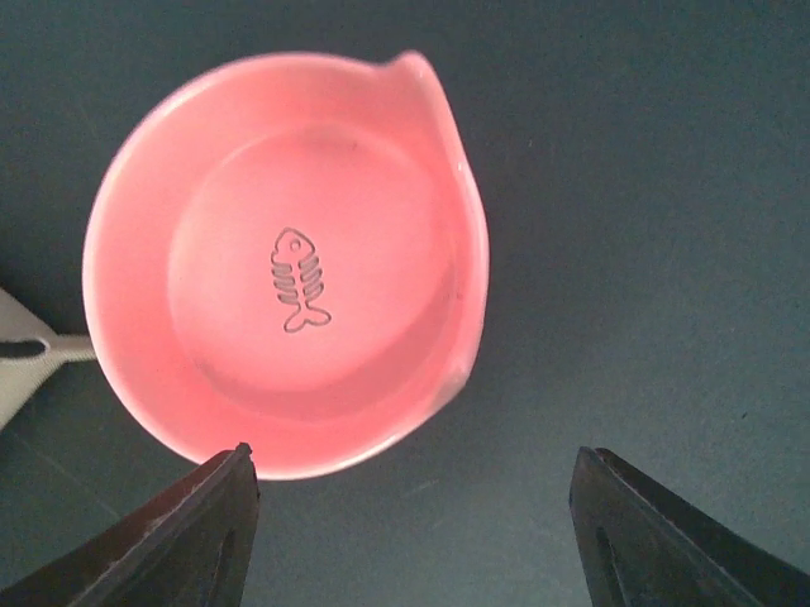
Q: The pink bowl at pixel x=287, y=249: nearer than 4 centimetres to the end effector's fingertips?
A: No.
